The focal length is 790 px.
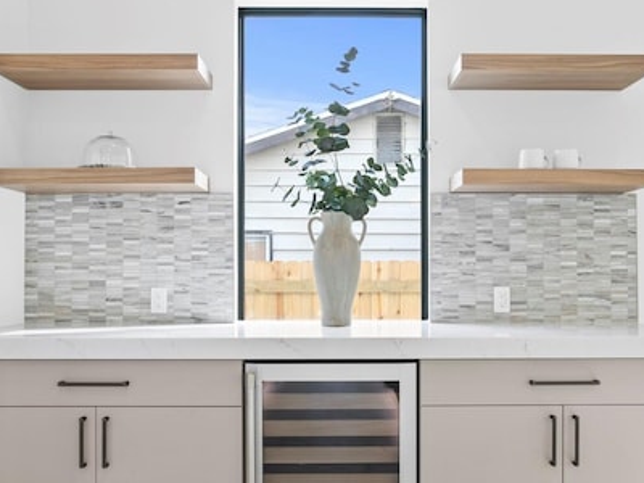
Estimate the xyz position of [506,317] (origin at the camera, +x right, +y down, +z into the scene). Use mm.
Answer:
(720, 299, 3047)

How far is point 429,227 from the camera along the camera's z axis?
3121 mm

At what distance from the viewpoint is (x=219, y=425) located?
2.41m

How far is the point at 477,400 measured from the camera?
2.38 m

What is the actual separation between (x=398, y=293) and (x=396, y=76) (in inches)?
35.5

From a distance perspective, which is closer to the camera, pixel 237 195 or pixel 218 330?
pixel 218 330

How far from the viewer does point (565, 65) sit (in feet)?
9.16

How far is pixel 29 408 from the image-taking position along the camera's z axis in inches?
95.5

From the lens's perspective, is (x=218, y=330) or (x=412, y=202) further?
(x=412, y=202)

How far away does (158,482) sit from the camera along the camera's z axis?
94.8 inches

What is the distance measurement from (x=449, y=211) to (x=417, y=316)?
459mm

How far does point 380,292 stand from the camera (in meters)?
3.23

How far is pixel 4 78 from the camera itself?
2.99 m

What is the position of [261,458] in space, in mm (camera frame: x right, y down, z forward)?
(-184, 662, 2399)

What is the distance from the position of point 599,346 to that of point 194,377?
1242 millimetres

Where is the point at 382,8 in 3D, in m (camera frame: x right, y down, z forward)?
(0.25, -0.95, 3.26)

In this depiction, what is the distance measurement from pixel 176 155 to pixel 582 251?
1.64m

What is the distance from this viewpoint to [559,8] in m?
3.09

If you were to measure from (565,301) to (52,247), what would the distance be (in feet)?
6.63

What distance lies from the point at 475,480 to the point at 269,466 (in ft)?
2.08
